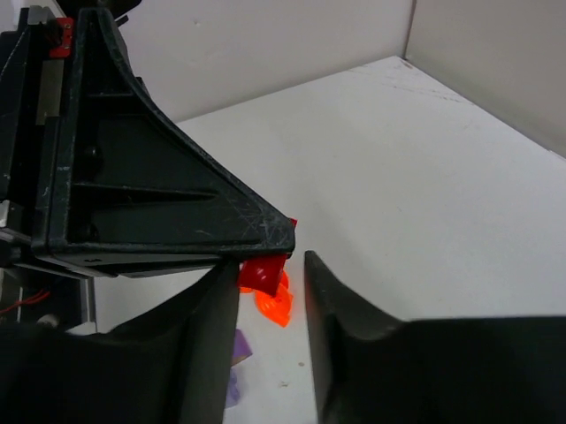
The distance from the camera to the orange lego at pixel (278, 306) is 40 centimeters.
The distance between the lens and the spot at pixel (492, 195) is 49 centimeters.
The spot at pixel (455, 366) is at a depth of 3 centimeters.
